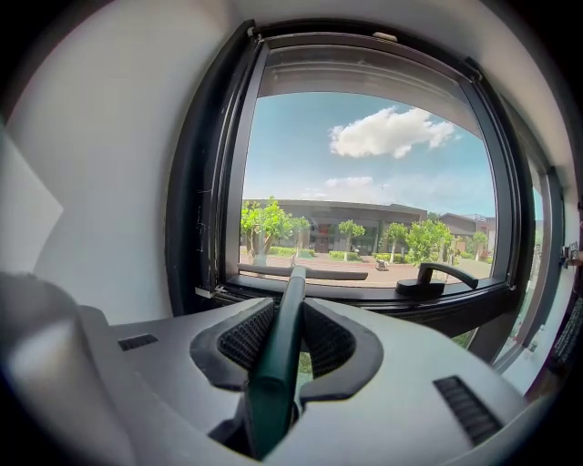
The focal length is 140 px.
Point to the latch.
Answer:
(422, 287)

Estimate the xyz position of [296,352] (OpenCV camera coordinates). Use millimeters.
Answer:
(5, 72, 66)

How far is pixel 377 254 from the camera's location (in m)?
0.258

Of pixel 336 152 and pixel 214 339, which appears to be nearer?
pixel 214 339

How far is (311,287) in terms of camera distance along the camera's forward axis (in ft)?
0.844

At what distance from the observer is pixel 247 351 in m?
0.068

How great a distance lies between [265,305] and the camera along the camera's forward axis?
0.311ft

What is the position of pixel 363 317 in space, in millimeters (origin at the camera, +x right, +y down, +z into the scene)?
(45, 52, 69)

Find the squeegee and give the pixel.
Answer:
(278, 363)

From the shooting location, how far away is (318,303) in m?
0.097

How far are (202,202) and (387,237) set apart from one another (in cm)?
36.0

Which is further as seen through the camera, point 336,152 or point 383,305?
point 336,152

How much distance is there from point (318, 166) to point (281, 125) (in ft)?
0.470

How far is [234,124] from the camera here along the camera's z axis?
222 mm

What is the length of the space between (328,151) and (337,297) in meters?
0.293

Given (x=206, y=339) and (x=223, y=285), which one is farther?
(x=223, y=285)

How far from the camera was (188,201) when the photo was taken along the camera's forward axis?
198 mm

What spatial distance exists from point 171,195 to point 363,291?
1.269 feet

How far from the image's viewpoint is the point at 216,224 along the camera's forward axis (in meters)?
0.222
